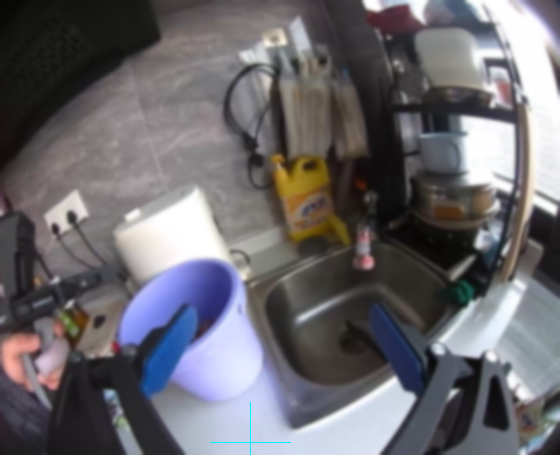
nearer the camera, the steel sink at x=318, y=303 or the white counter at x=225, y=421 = white counter
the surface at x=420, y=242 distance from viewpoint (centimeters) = 43.1
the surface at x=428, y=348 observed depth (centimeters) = 6.0
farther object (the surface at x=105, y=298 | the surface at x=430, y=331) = surface at x=105, y=298
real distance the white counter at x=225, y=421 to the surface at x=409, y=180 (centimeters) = 59.0
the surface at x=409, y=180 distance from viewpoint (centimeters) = 43.5
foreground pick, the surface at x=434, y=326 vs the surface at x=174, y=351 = surface at x=174, y=351
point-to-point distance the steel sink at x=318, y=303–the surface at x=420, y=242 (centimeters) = 30.9
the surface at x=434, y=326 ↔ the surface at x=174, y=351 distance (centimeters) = 37.9
